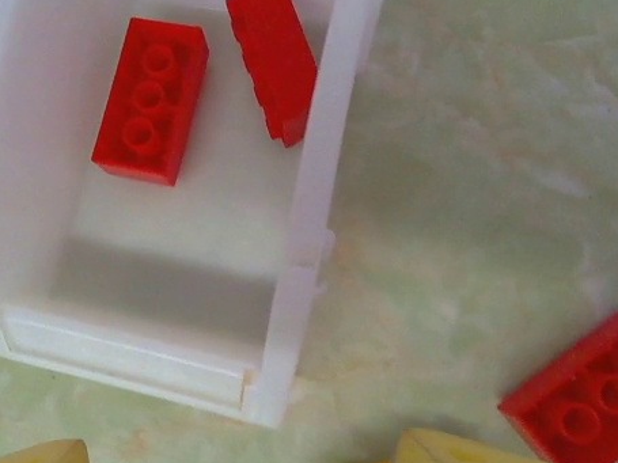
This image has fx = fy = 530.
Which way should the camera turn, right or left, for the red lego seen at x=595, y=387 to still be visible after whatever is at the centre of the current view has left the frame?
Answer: right
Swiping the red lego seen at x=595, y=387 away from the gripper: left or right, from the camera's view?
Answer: right
